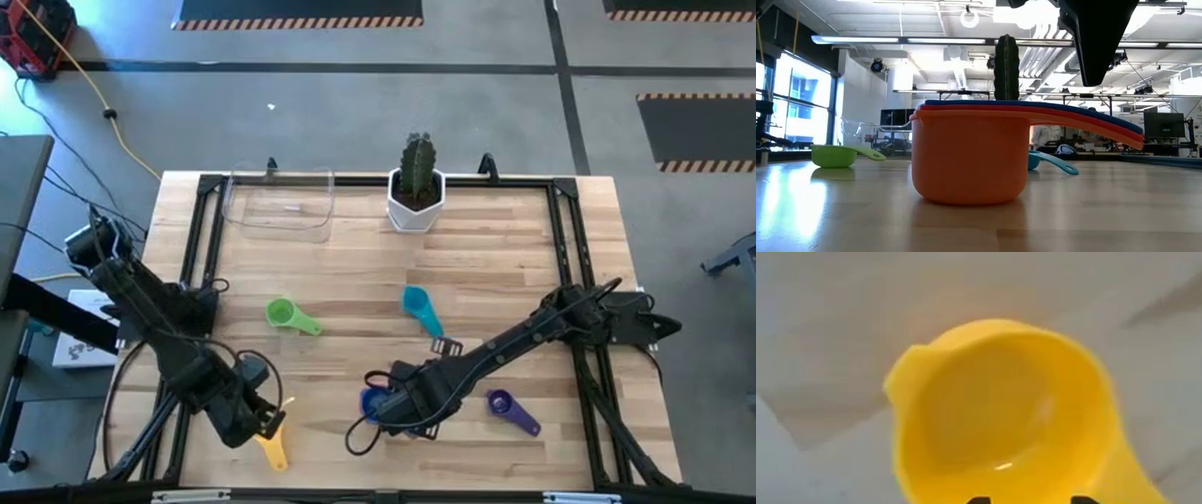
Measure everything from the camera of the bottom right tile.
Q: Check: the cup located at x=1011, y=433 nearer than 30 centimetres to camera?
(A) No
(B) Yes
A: (B)
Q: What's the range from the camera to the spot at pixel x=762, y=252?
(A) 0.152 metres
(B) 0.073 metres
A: (A)
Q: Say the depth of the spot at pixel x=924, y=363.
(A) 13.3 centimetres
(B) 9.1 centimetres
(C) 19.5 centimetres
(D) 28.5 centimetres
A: (A)
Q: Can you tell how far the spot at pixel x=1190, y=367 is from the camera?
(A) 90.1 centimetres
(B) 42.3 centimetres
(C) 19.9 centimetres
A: (C)
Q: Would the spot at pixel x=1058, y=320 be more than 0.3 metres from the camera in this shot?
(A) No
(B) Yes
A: (A)
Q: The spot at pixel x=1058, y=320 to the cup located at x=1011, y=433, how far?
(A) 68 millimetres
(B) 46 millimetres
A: (B)
